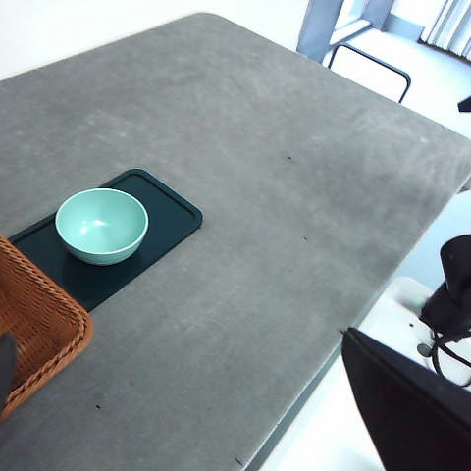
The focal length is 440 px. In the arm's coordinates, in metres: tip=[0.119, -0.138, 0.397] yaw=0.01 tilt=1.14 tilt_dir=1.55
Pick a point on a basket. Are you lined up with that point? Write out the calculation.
Basket: pixel (50, 311)
Going straight down, the gripper lands: below the image
Offset right in the image ≈ -0.130 m
Offset up in the image ≈ 0.232 m
Image right, in the arm's axes = (cos(yaw), sin(yaw)) = (cos(0.01), sin(0.01)) = (1.000, 0.010)
Image up, in the arm's axes = (-sin(yaw), cos(yaw)) = (-0.010, 1.000)
Move = offset right × image right + offset up × image up = -0.130 × (1.000, 0.010) + 0.232 × (-0.010, 1.000) = (-0.132, 0.231) m
New position = tip + move = (0.119, -0.138) + (-0.132, 0.231) = (-0.013, 0.093) m
Length of the move = √((-0.132)² + 0.231²) = 0.266 m
Lined up (within 0.02 m)? 0.266 ≥ 0.02, so no
